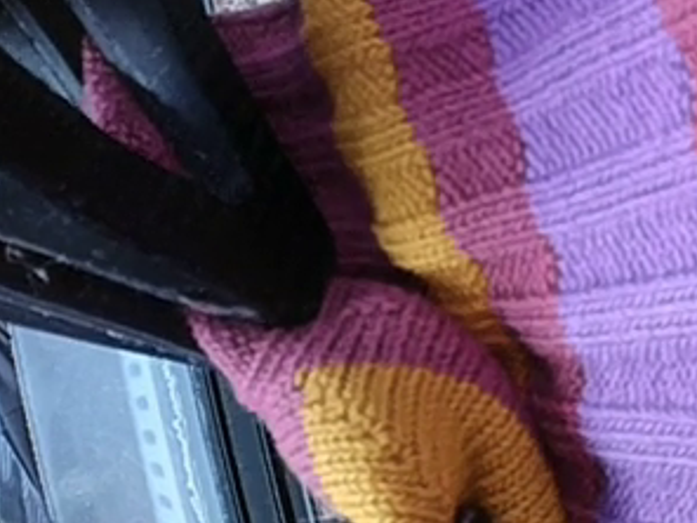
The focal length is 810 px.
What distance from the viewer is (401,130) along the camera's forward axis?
0.284ft

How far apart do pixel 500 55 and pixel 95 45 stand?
47 millimetres

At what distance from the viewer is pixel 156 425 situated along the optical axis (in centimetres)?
24.3

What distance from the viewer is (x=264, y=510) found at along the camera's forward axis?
186 millimetres

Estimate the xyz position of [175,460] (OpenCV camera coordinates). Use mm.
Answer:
(-52, 59, 233)

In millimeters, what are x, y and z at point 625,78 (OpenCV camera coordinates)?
(24, -16, 67)

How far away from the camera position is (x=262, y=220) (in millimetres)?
88

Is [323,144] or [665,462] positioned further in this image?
[323,144]

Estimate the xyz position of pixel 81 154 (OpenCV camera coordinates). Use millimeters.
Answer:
(-23, -9, 67)

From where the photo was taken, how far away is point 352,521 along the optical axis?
0.075 m

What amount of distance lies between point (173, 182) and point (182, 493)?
6.97 inches

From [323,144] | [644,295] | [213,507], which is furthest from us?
[213,507]

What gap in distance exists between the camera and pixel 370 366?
79 mm

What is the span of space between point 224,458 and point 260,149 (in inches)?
5.29

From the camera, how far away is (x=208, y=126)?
88mm

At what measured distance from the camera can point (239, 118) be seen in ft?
0.293

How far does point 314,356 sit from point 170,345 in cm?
1.9

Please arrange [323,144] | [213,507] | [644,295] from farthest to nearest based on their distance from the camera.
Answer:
[213,507], [323,144], [644,295]

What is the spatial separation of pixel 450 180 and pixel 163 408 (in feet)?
0.562

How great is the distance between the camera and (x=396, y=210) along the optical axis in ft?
0.292

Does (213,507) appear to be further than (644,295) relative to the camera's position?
Yes

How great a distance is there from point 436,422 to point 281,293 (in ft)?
0.073
